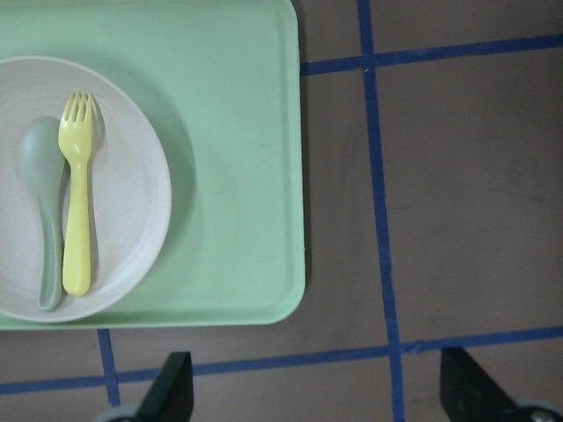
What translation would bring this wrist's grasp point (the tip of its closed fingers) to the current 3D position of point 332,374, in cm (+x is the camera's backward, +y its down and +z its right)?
(-18.7, 8.0, 3.1)

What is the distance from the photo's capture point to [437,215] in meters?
0.333

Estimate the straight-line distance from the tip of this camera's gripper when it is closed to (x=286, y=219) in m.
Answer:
0.179

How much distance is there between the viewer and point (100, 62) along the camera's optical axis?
319mm

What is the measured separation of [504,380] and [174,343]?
0.284 meters

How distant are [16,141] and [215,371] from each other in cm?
25.0

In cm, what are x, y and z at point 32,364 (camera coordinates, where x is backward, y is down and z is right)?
(-34.6, 13.0, -21.3)

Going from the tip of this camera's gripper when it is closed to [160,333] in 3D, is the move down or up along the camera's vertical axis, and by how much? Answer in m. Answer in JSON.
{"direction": "down", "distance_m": 0.044}

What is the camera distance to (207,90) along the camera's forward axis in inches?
12.65

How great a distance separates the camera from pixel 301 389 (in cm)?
34.9

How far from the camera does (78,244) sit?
324 millimetres

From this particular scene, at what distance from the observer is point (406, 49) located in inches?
12.56

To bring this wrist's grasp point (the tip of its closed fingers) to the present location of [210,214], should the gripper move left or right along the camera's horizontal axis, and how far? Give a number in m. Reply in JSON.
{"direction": "left", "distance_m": 0.071}

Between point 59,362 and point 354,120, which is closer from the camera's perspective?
point 354,120

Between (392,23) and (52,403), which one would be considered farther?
(52,403)

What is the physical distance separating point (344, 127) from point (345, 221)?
7.6cm

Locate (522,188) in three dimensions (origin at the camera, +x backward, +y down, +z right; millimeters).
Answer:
(-331, -19, 195)

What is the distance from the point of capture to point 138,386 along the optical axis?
0.349 m

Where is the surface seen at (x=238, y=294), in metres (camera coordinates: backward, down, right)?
(-0.339, 0.068, -0.036)

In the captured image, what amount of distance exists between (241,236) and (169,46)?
0.525 ft

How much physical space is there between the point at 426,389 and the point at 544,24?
1.022ft

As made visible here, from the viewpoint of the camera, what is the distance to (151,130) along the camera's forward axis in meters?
0.309

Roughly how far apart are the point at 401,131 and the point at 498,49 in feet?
0.320

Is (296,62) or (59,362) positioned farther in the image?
(59,362)

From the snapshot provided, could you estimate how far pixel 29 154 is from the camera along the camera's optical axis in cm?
31.9
